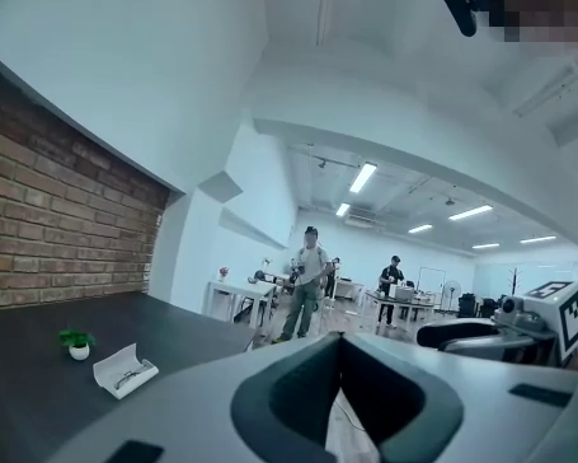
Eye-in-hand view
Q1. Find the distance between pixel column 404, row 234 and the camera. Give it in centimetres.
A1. Approximately 398.4 centimetres.

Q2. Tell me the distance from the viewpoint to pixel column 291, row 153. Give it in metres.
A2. Approximately 3.344 metres.

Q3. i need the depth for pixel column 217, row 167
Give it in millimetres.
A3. Approximately 1203 millimetres.

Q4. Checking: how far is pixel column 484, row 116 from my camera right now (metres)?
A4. Approximately 1.164 metres.

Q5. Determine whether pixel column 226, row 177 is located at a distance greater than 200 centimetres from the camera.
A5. No.

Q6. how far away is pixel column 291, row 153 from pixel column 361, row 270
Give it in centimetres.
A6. Approximately 288.8 centimetres.

